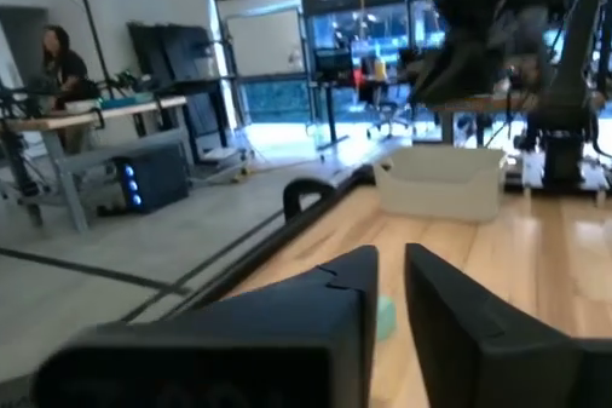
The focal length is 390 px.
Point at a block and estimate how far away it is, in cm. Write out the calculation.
Position in the image: (387, 310)
Opposite edges: (386, 297), (386, 338)
Size in pixels = 338 - 297 = 41 px
Real size ≈ 3.8 cm
Depth = focal length × real size / size in pixels = 390 × 3.8 / 41 = 36.1 cm
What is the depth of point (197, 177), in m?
3.753
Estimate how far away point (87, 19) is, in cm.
347.9
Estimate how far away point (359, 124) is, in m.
4.738
